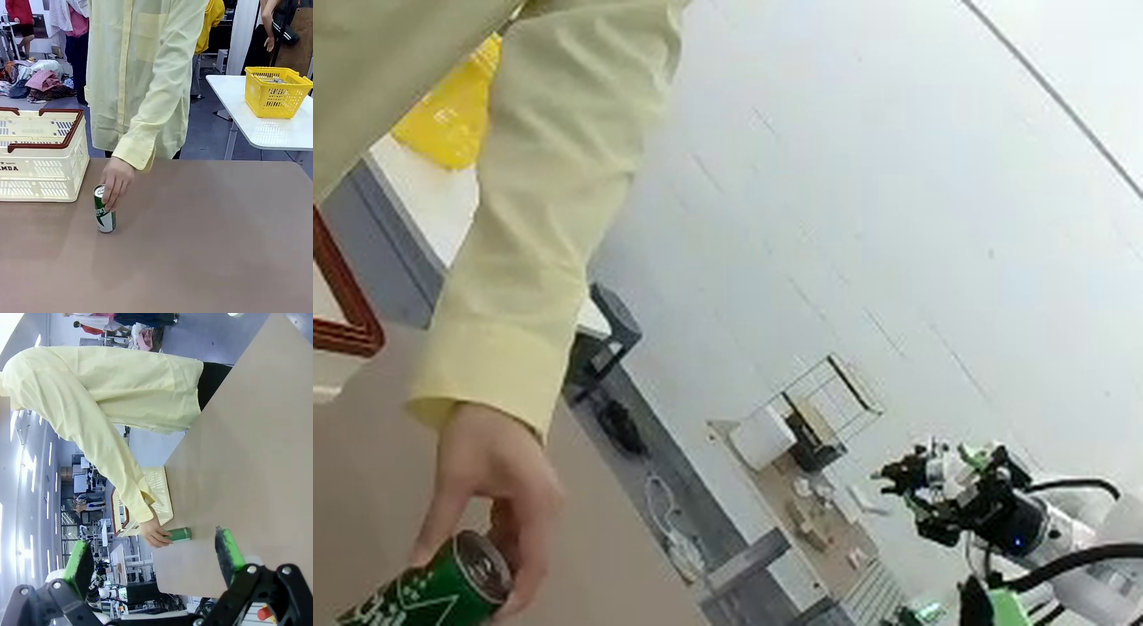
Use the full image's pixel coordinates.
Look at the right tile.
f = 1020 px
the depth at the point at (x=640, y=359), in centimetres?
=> around 470.4cm
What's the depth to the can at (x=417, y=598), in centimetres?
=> around 58.7cm
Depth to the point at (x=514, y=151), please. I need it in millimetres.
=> around 741mm
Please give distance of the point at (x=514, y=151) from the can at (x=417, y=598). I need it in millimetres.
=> around 334mm
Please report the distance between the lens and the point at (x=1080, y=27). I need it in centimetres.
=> around 406.0cm
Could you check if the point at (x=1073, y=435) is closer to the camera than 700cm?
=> yep
